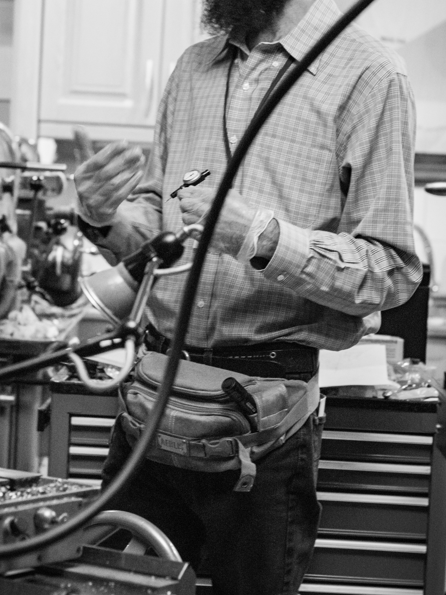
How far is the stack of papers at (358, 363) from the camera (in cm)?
219.9
